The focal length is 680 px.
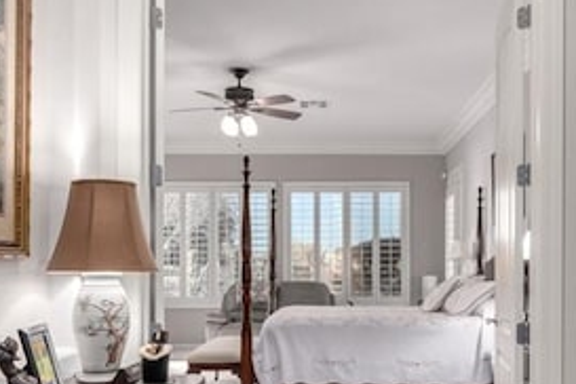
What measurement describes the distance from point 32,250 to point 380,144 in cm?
724

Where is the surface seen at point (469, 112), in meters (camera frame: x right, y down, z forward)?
(1.88, -0.79, 7.03)

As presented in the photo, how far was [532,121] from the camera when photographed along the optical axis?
2.60 metres

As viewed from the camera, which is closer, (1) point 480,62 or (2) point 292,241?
(1) point 480,62

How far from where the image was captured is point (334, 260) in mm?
9165

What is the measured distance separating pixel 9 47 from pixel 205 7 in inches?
102

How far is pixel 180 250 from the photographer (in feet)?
30.7

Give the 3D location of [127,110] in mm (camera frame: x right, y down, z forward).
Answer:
(-606, -300, 2692)

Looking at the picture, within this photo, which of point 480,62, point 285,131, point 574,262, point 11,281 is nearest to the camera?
point 11,281

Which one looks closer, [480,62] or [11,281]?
[11,281]

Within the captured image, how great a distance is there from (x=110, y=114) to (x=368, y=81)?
3.83 metres

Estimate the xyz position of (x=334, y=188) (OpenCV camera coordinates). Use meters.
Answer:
(0.65, -0.02, 9.26)

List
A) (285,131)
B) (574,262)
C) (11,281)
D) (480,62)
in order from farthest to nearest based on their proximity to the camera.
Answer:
(285,131) → (480,62) → (574,262) → (11,281)

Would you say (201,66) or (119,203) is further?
(201,66)

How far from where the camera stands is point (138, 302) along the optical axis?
8.60 ft

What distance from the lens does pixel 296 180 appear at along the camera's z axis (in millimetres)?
9275

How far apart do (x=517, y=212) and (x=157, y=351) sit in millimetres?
1488

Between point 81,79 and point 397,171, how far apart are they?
6990 millimetres

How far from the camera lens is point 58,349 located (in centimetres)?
231

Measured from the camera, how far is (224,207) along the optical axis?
30.6 feet

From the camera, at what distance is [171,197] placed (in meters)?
9.37

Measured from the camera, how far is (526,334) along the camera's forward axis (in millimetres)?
2517

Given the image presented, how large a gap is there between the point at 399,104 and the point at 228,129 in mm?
2025
